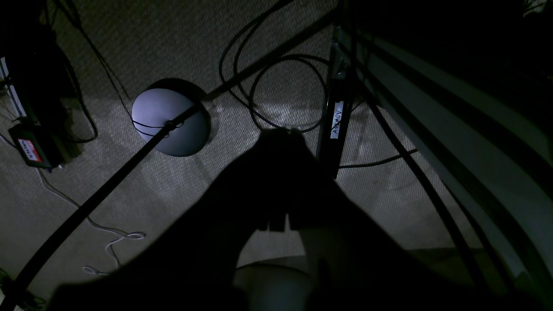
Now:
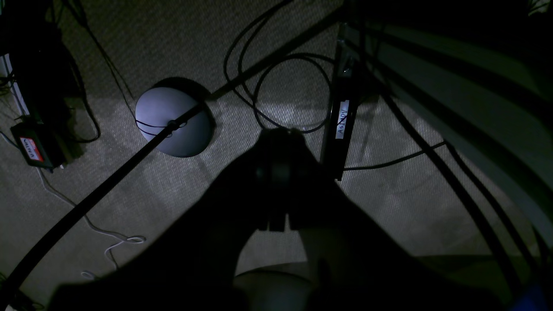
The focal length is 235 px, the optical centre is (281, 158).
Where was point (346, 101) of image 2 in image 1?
[341, 102]
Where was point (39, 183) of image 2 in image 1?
[38, 182]
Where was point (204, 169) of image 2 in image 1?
[202, 168]
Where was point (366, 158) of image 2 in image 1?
[361, 156]
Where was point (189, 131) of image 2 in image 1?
[186, 131]
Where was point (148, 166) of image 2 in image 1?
[146, 165]
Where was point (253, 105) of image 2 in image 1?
[249, 105]
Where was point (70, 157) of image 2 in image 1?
[68, 157]
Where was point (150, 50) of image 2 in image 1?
[145, 51]
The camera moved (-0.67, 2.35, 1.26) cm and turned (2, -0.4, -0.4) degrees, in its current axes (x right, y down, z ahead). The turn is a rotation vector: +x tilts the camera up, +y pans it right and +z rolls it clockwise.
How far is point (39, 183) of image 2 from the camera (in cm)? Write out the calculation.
Same point in image 1: (38, 182)
Lens distortion: small
Corrected for the turn = (38, 182) rotated by (-2, 0.4, 0.4) degrees = (40, 188)
Shift in y = 188 - 183 = 5 px, too small to triangulate
Estimated depth ≈ 94.2 cm
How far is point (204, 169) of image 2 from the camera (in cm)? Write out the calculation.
Same point in image 1: (202, 168)
Lens distortion: small
Corrected for the turn = (202, 168) rotated by (-2, 0.4, 0.4) degrees = (204, 176)
Shift in y = 176 - 169 = 7 px, too small to triangulate
Estimated depth ≈ 83.6 cm
